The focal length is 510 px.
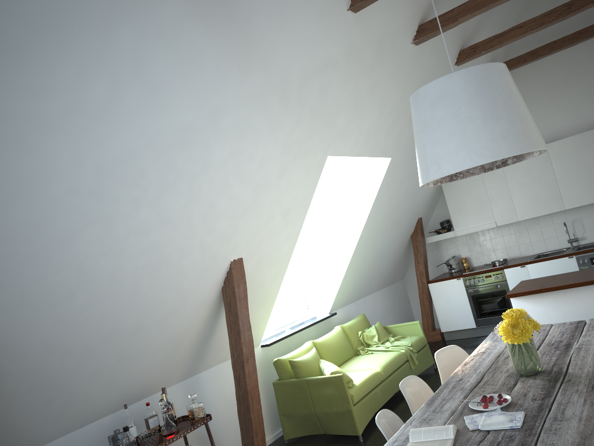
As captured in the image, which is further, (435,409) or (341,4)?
(341,4)

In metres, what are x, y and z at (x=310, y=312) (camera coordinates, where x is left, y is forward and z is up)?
(-0.18, 6.66, -1.15)

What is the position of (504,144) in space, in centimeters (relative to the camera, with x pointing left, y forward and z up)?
(-103, 255, 39)

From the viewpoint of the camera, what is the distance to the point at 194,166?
3.44 metres

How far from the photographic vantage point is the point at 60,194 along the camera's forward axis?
108 inches

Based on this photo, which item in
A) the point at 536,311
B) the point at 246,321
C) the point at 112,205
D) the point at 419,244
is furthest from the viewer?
the point at 419,244

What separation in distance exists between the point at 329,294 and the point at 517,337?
12.8ft

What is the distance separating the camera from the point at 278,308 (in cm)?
2731

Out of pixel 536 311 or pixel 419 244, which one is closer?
pixel 536 311

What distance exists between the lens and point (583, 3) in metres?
5.35

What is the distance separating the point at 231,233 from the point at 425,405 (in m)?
2.02

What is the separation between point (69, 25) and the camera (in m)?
2.37

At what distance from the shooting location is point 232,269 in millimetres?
4301

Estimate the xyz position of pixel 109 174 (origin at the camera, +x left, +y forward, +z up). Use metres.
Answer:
(1.07, 2.92, 0.28)

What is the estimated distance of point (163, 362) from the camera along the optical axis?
419 centimetres

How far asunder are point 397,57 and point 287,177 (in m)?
1.71

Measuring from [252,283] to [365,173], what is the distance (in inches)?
86.6

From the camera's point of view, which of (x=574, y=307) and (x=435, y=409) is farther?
(x=574, y=307)

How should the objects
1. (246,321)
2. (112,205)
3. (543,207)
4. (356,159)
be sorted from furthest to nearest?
(543,207) → (356,159) → (246,321) → (112,205)

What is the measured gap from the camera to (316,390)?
490cm

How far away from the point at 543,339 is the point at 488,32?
4529 millimetres

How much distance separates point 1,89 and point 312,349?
13.0 ft

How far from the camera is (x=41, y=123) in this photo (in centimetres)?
248
